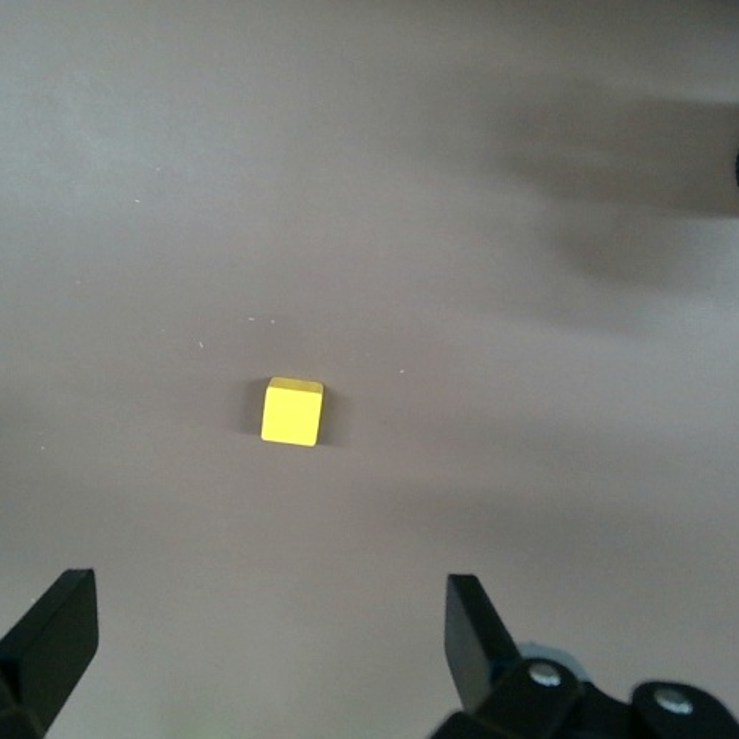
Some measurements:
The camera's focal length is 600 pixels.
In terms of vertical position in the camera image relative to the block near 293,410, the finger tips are further down.
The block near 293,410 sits 53.2 centimetres from the camera.
